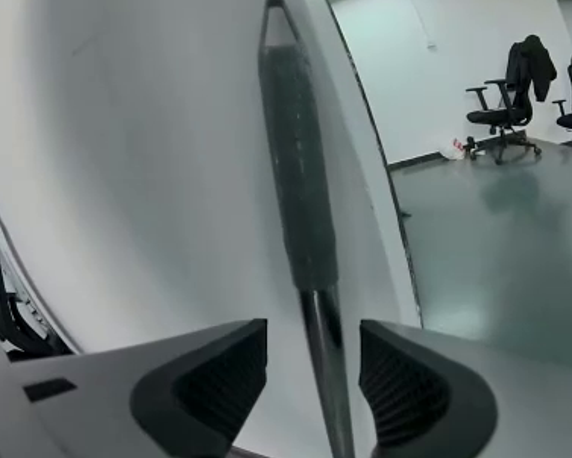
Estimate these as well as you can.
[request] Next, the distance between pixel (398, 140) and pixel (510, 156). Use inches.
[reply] 50.1in.
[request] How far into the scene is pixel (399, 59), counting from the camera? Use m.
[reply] 1.966m.
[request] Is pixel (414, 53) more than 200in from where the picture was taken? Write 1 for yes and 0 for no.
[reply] 0
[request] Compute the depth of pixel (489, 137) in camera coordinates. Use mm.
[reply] 1944mm.
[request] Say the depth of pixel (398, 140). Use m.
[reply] 2.432m.
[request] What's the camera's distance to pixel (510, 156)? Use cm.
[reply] 153.0cm.
